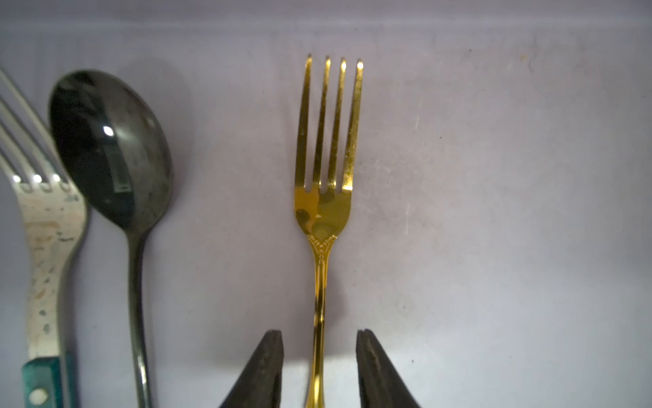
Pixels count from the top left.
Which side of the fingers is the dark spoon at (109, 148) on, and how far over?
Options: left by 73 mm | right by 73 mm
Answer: left by 73 mm
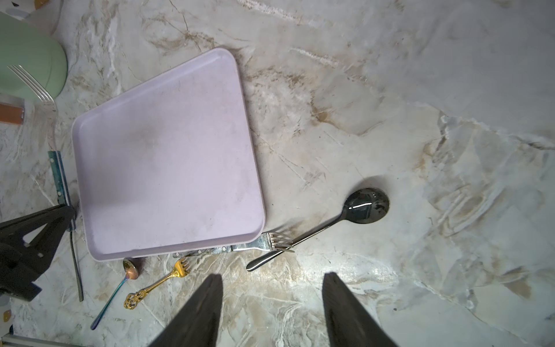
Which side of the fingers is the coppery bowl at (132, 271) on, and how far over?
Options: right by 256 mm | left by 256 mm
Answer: left by 256 mm
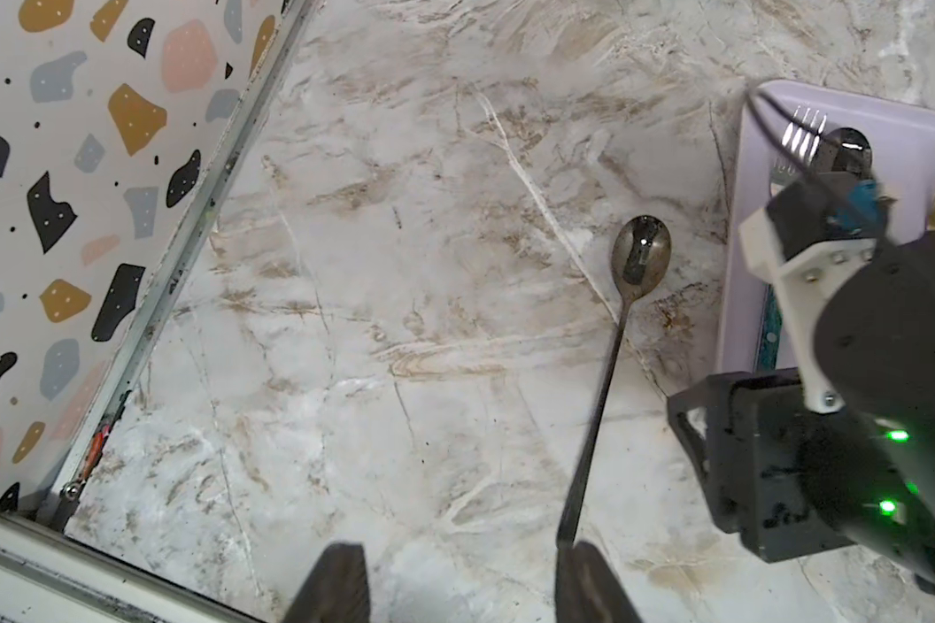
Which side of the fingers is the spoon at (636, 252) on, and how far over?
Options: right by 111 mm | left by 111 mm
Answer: right by 111 mm
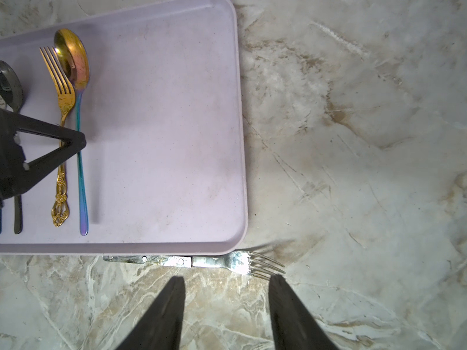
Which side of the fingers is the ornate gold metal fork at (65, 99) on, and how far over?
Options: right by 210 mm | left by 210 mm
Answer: left by 210 mm
